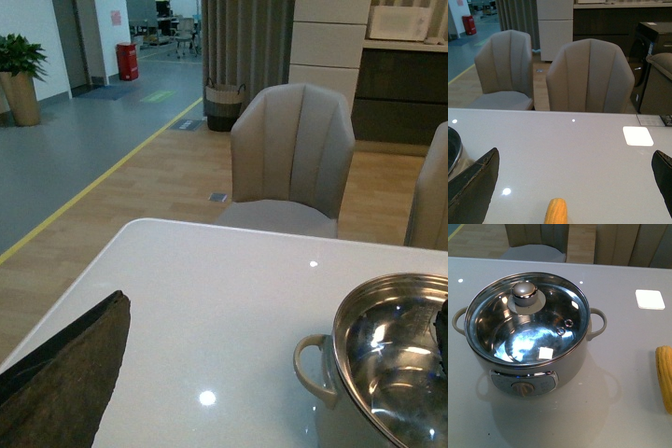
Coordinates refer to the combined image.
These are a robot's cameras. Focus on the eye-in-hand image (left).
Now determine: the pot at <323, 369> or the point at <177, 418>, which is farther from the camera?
The point at <177, 418>.
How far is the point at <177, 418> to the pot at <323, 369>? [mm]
192 mm.
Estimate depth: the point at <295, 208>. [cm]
155.0 cm.
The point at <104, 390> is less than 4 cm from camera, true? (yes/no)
No.
